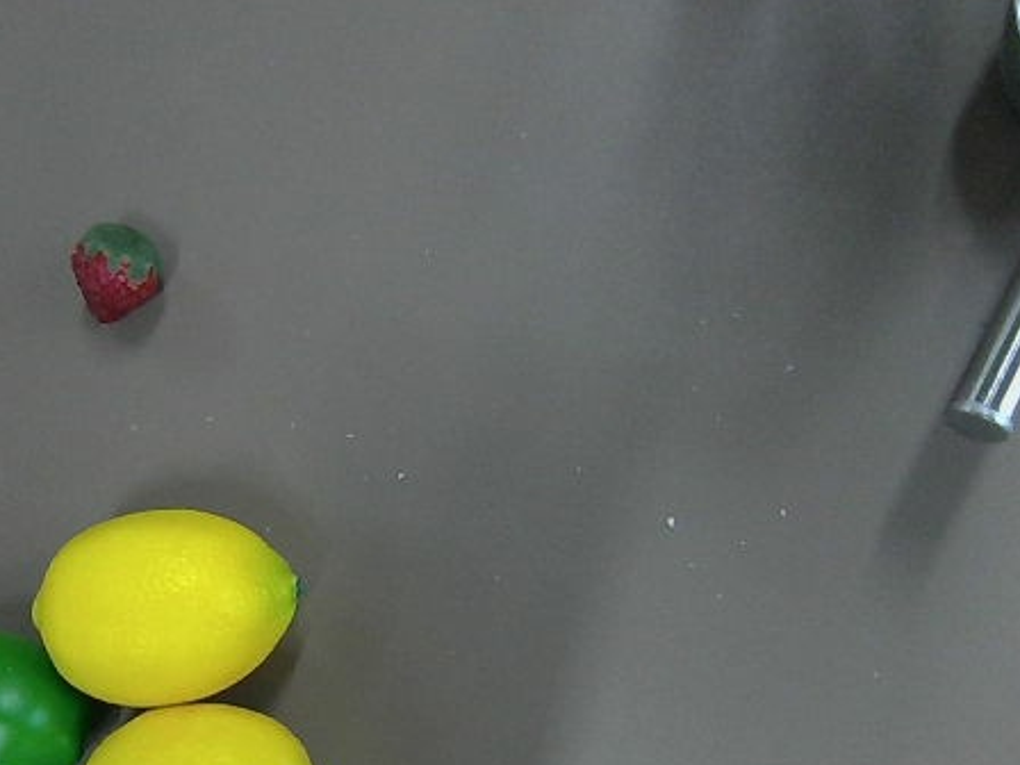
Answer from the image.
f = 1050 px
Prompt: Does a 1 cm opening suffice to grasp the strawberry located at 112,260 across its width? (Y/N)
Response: N

